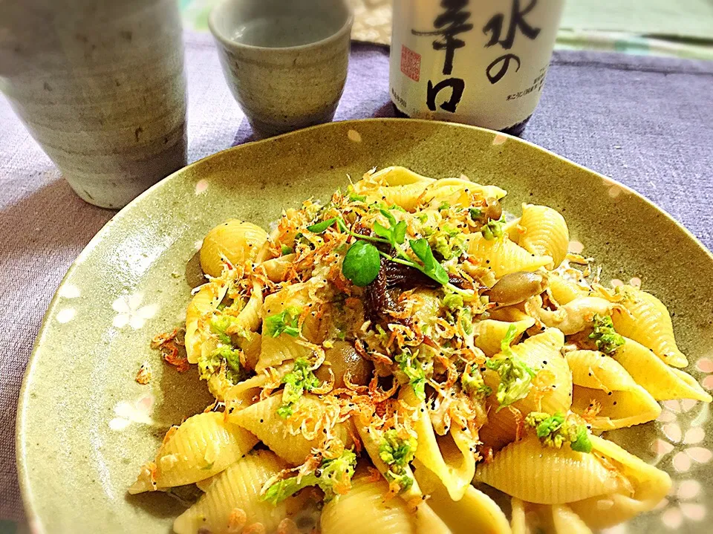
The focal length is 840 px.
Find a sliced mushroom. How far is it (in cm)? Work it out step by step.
Location: (516, 288)
Opposite edges: (488, 296), (547, 278)
Span in the image = √((547 − 488)² + (296 − 278)²) = 62 px
Actual span ≈ 1.8 cm
Distance from the camera = focal length × actual span ÷ span in the image = 840 × 1.8 ÷ 62 = 24.4 cm
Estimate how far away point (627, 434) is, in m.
0.241
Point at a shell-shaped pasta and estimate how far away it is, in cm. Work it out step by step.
Location: (547, 474)
Opposite edges: (478, 466), (615, 480)
Span in the image = √((615 − 478)² + (480 − 466)²) = 138 px
Actual span ≈ 3.7 cm
Distance from the camera = focal length × actual span ÷ span in the image = 840 × 3.7 ÷ 138 = 22.5 cm
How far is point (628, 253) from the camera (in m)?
0.281
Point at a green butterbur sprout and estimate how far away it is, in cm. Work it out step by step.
Location: (319, 477)
Opposite edges: (262, 498), (356, 466)
Span in the image = √((356 − 262)² + (498 − 466)²) = 99 px
Actual span ≈ 2.6 cm
Distance from the camera = focal length × actual span ÷ span in the image = 840 × 2.6 ÷ 99 = 22.1 cm
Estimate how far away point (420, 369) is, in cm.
23.7
